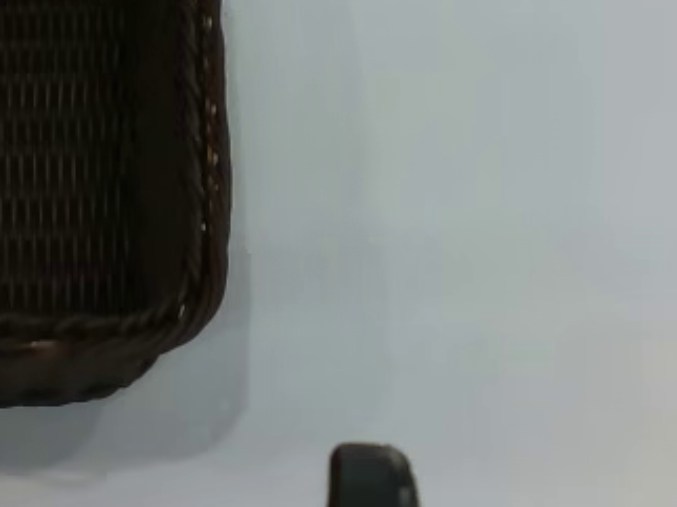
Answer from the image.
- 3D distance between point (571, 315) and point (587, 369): 2.4 cm
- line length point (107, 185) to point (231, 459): 13.6 cm
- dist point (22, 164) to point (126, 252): 6.6 cm
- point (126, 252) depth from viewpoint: 53.0 cm
